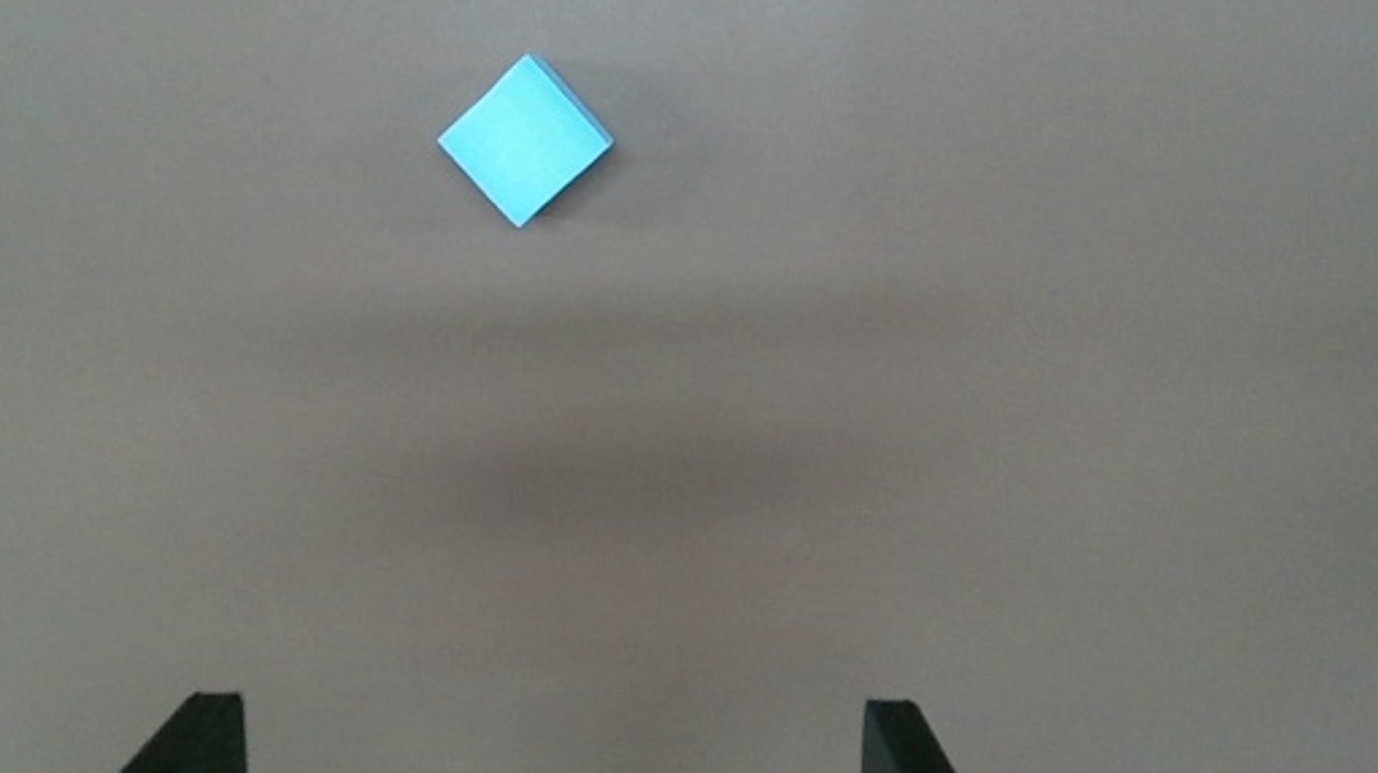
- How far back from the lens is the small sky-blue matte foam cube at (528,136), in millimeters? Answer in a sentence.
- From the lens, the small sky-blue matte foam cube at (528,136) is about 512 millimeters away.
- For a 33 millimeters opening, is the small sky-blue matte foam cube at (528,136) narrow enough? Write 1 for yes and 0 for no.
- 0
